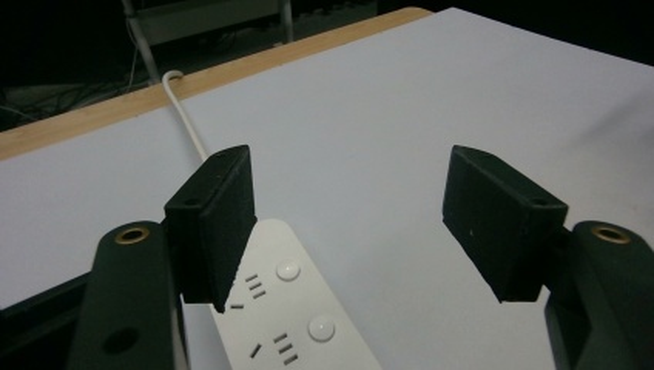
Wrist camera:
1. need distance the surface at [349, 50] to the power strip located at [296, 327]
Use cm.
45.0 cm.
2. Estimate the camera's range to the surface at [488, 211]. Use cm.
8.7 cm.
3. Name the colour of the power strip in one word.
White
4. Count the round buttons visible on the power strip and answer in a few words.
Two buttons
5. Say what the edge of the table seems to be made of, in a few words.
Light-coloured wood
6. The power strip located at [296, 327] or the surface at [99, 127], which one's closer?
The power strip located at [296, 327].
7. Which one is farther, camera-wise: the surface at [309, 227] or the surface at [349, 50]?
The surface at [349, 50].
